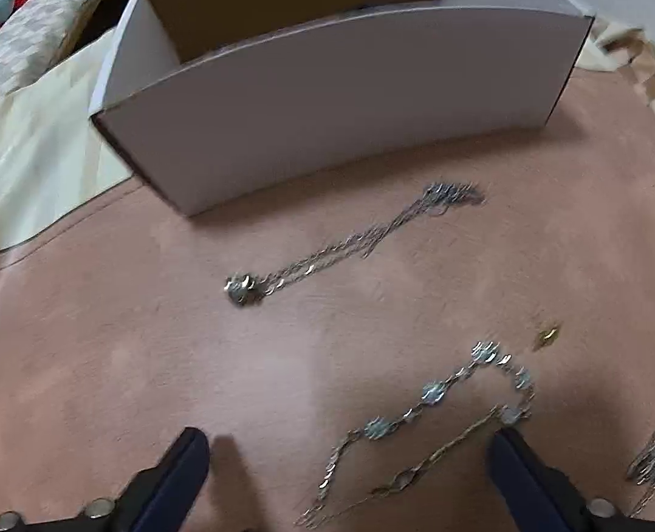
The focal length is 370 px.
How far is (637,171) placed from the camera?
0.464 ft

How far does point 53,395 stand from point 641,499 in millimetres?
260

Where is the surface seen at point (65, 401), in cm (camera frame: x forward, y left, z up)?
(13.1, 12.1, -5.6)

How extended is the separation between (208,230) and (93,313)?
0.218 ft

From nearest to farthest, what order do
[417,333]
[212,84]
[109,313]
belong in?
[212,84], [417,333], [109,313]

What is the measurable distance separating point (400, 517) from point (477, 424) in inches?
1.62

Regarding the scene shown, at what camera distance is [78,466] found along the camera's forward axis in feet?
0.39

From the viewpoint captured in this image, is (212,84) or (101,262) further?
(101,262)

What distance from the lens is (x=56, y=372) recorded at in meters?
0.14

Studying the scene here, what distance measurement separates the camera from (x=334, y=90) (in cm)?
11.8

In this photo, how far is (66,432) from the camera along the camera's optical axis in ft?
0.41

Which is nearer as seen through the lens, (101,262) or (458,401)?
(458,401)

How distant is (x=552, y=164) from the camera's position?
146mm

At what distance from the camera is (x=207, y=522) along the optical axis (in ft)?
0.35

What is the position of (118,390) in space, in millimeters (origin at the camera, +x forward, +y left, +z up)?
(130, 87, -48)

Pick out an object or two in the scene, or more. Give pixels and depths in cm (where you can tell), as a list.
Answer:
- beaded silver necklace [431, 393]
- pendant necklace [333, 253]
- open white box [346, 101]: 12.4 cm
- pink blanket [163, 338]: 13.6 cm
- small gold earring [547, 335]: 11.7 cm

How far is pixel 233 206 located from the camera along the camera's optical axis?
156mm

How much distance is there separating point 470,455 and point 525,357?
0.04 m
